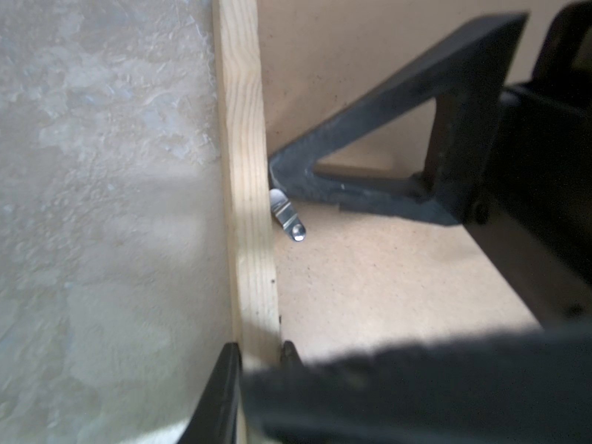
closer to viewer the point at 390,24 vs the point at 169,257 - the point at 169,257
the point at 426,334 depth value - 0.138 metres
range to the point at 51,259 - 0.079 metres
range the point at 390,24 to the point at 387,106 - 0.082 metres
estimated depth of the point at 113,331 - 0.086 metres
the point at 504,222 distance to camera - 0.097 metres
